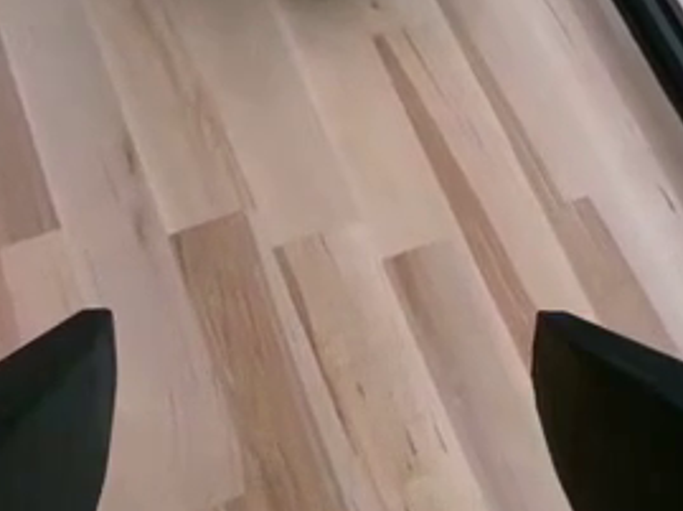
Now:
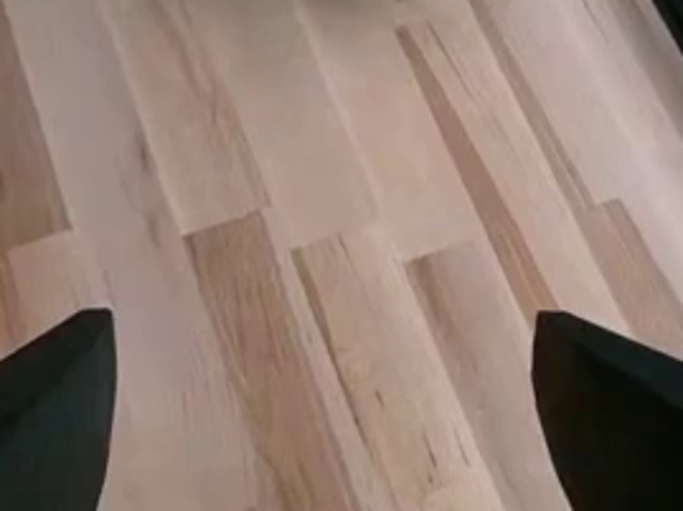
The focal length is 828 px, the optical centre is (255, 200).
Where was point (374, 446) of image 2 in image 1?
[356, 436]
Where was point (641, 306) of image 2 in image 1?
[610, 301]
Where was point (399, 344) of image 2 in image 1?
[379, 338]
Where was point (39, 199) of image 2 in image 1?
[28, 200]
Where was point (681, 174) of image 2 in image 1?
[647, 174]
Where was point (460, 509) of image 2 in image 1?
[440, 497]
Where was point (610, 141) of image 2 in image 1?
[579, 142]
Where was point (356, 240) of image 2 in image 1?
[337, 238]
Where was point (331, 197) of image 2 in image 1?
[312, 197]
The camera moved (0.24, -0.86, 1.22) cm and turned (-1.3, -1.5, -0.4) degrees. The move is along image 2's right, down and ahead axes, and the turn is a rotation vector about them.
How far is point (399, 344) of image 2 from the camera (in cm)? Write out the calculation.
Match in image 1: (379, 338)
Lens distortion: small
Corrected for the turn = (379, 338) rotated by (1.3, 1.5, 0.4) degrees = (400, 320)
Disparity in y = 320 - 344 = -24 px
Pixels from centre = 320 - 200 = 120 px
Depth = (focal length * move down - pixels from centre * move ahead) / disparity = (828 * (-0.86) - 120 * 1.22) / (-24) = (-712.08 - 146.4) / (-24) = -858.48 / (-24) = 35.8 cm
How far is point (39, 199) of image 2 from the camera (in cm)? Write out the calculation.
Match in image 1: (28, 200)
Lens distortion: small
Corrected for the turn = (28, 200) rotated by (1.3, 1.5, 0.4) degrees = (51, 180)
Disparity in y = 180 - 199 = -19 px
Pixels from centre = 180 - 200 = -20 px
Depth = (focal length * move down - pixels from centre * move ahead) / disparity = (828 * (-0.86) - (-20) * 1.22) / (-19) = (-712.08 - (-24.4)) / (-19) = -687.68 / (-19) = 36.2 cm
